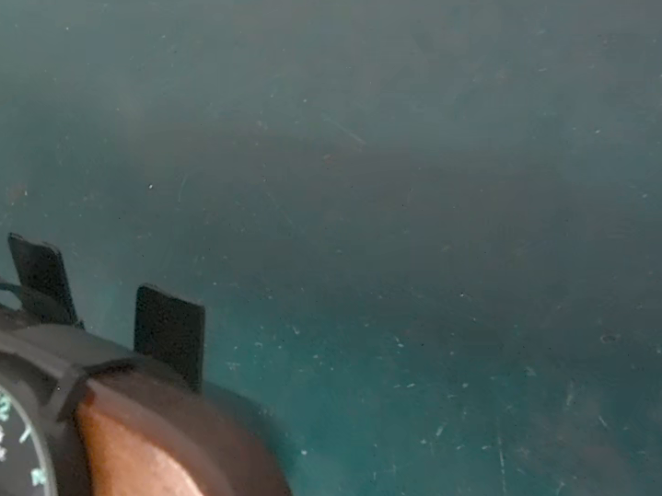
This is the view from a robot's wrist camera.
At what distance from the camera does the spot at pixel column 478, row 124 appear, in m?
0.288 m
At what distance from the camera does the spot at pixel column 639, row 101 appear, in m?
0.273 m
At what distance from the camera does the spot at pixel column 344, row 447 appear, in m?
0.245 m
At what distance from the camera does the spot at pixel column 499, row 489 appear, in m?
0.227 m
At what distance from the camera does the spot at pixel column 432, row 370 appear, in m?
0.249 m
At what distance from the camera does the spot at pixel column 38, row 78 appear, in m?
0.394 m
